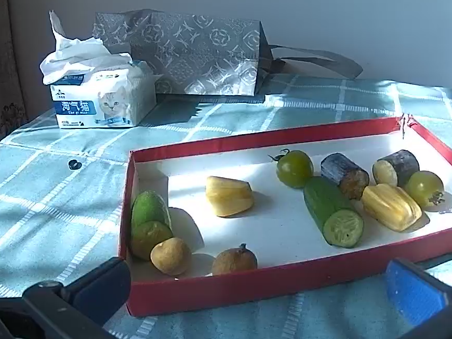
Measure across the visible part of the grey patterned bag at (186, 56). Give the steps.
Actual size ≈ 12.4 cm
Edge pixels: (183, 94), (191, 15)
Size in pixels = √((191 - 183)² + (94 - 15)²) = 79 px
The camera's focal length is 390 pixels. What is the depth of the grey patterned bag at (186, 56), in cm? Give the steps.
Depth = focal length × actual size / size in pixels = 390 × 12.4 / 79 = 61.2 cm
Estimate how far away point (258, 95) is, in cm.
59.7
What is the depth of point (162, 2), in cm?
86.0
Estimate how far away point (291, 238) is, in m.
0.305
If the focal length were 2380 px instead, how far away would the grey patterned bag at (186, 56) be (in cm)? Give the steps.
Depth = focal length × actual size / size in pixels = 2380 × 12.4 / 79 = 373.6 cm
